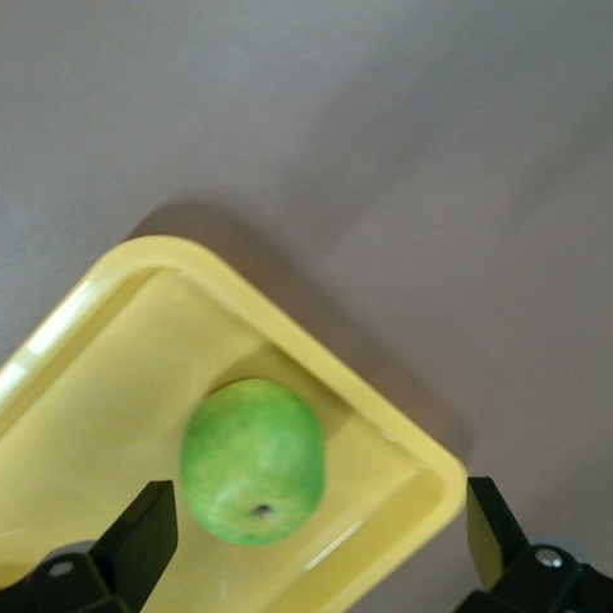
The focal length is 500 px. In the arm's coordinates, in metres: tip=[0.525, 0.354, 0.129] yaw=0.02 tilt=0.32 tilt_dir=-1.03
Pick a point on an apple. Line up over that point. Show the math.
Apple: at (252, 461)
Where the gripper would land: (298, 348)
Error right in the image: about -0.027 m
Error up in the image: about -0.037 m
Image right, in the arm's axes = (cos(yaw), sin(yaw)) = (cos(0.02), sin(0.02)) = (1.000, 0.020)
Image up, in the arm's axes = (-sin(yaw), cos(yaw)) = (-0.020, 1.000)
Move = error right * image right + error up * image up = -0.027 * (1.000, 0.020) + (-0.037) * (-0.020, 1.000) = (-0.026, -0.038) m
Goal = tip + move = (0.525, 0.354) + (-0.026, -0.038) = (0.499, 0.316) m
Length of the move = sqrt((-0.026)^2 + (-0.038)^2) = 0.046 m
Already lined up (within 0.02 m)? 0.046 >= 0.02, so no
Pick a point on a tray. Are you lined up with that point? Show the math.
Tray: at (146, 261)
Where the gripper would land: (298, 348)
Error right in the image: about -0.066 m
Error up in the image: about 0.053 m
Image right, in the arm's axes = (cos(yaw), sin(yaw)) = (cos(0.02), sin(0.02)) = (1.000, 0.020)
Image up, in the arm's axes = (-sin(yaw), cos(yaw)) = (-0.020, 1.000)
Move = error right * image right + error up * image up = -0.066 * (1.000, 0.020) + 0.053 * (-0.020, 1.000) = (-0.067, 0.052) m
Goal = tip + move = (0.525, 0.354) + (-0.067, 0.052) = (0.458, 0.406) m
Length of the move = sqrt((-0.067)^2 + 0.052^2) = 0.085 m
Lined up (within 0.02 m)? 0.085 >= 0.02, so no
